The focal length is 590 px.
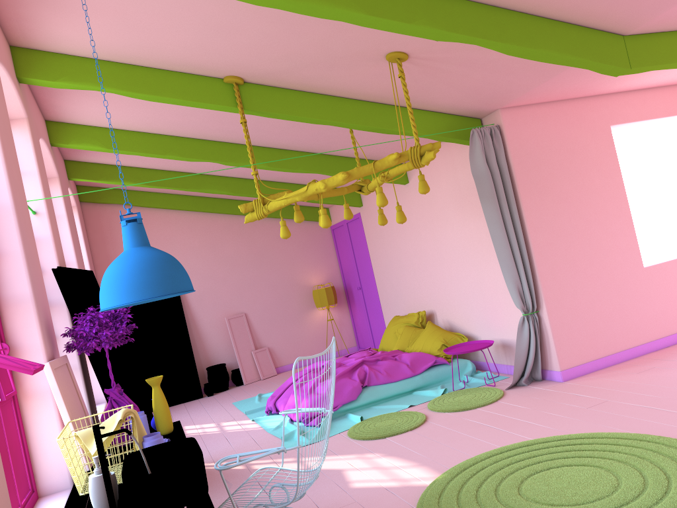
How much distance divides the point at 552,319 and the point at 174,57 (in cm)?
450

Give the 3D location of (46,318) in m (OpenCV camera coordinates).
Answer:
(-1.90, 0.38, 3.82)

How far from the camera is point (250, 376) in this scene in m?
10.8

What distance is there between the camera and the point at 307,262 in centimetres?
1162

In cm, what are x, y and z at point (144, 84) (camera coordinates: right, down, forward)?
(-177, -161, 534)

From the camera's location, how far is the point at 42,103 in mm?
6356

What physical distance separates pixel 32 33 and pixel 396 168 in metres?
3.23

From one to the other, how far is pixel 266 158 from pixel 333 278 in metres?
4.47

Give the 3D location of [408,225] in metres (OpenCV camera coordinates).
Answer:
(1.03, -0.51, 8.65)

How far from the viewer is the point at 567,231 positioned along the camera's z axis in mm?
6299

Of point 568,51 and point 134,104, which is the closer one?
point 568,51

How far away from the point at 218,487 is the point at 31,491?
6.74ft

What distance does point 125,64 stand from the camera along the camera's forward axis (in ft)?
17.4

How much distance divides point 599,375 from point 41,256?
5.52 m

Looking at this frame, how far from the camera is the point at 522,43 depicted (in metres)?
4.24

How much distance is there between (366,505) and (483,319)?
3703mm

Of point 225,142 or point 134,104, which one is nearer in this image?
point 134,104

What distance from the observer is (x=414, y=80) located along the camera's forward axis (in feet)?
18.1

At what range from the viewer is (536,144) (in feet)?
20.6

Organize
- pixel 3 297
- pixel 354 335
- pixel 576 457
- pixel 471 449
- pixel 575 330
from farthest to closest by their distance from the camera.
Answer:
pixel 354 335 → pixel 575 330 → pixel 471 449 → pixel 576 457 → pixel 3 297

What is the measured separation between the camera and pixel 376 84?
564 centimetres

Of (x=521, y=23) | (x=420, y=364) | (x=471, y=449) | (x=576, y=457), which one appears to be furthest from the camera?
(x=420, y=364)
